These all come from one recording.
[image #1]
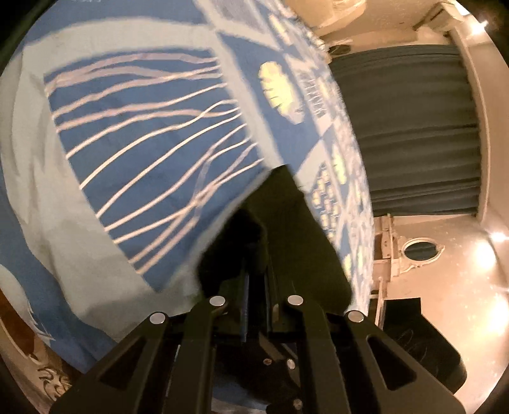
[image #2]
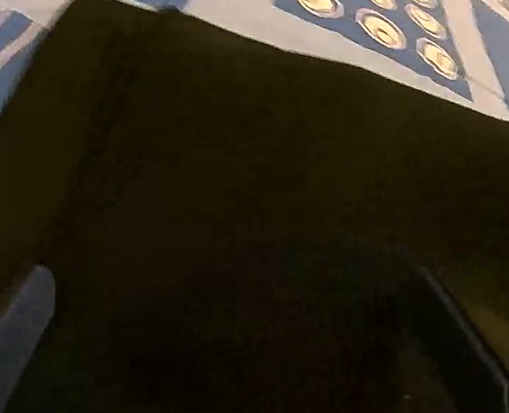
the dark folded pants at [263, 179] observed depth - 0.144 m.
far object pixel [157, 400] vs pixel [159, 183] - Pixel [159, 183].
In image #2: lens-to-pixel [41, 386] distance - 0.100 m.
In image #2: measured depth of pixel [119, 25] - 0.148 m.
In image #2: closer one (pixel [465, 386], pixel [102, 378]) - Pixel [465, 386].
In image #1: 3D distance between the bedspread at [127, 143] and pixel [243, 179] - 0.103 m.
